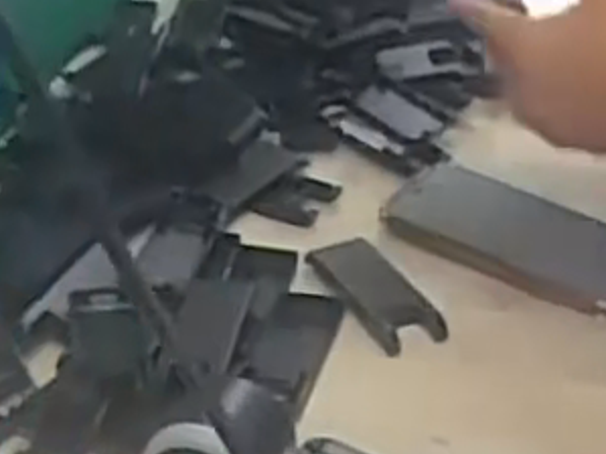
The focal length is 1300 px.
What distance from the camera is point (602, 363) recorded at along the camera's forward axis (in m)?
0.708

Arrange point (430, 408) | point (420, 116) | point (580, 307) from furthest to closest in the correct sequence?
point (420, 116) > point (580, 307) > point (430, 408)

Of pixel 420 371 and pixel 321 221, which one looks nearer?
pixel 420 371

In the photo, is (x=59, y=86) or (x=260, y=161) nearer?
(x=260, y=161)

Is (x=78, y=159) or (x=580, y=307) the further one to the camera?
(x=78, y=159)

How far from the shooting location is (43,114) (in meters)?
0.920

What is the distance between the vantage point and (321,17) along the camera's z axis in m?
1.062

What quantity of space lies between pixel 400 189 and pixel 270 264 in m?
0.120

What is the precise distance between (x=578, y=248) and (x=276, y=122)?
23.5 centimetres

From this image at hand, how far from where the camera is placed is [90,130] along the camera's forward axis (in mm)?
916

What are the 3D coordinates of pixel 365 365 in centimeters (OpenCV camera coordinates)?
(3.3, 7.4, 69.0)

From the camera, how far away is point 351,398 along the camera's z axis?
663mm

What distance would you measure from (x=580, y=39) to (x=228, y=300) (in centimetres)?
23.9

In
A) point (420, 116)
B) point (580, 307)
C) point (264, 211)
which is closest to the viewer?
point (580, 307)

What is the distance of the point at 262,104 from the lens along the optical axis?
3.032ft

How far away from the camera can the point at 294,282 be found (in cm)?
77.1

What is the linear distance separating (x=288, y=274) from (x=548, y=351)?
160 millimetres

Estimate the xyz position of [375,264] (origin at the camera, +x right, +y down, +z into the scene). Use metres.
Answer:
(0.043, 0.022, 0.768)

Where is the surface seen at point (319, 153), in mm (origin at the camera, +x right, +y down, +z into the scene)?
(11, -52, 913)

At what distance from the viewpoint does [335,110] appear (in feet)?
3.105

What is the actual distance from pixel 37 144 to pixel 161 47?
0.175m

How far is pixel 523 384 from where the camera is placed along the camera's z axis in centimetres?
69.1

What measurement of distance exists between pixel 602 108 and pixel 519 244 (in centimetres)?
15.5
